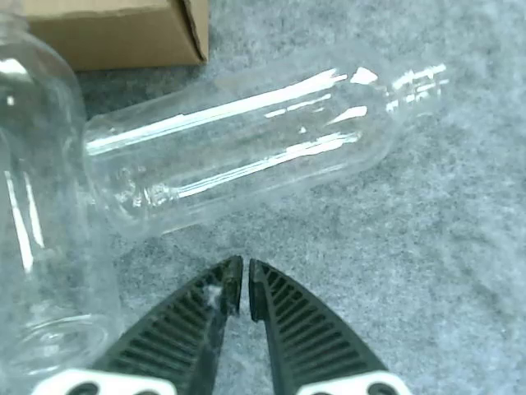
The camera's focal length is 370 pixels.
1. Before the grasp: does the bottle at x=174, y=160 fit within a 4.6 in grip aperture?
Yes
